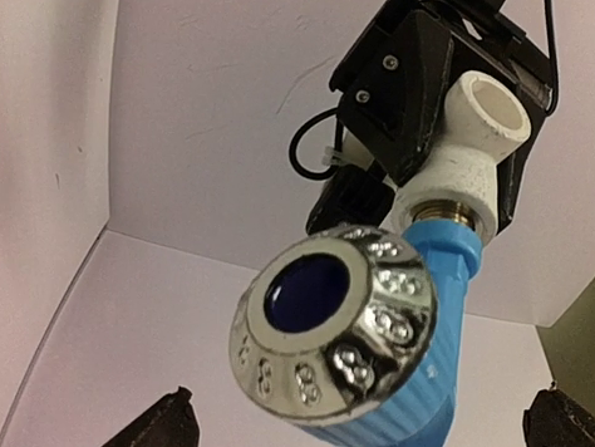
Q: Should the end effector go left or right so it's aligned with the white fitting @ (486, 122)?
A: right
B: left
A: A
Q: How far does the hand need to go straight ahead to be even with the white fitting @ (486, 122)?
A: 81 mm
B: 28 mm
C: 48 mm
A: A
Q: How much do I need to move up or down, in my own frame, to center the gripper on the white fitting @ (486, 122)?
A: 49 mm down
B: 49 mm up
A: B
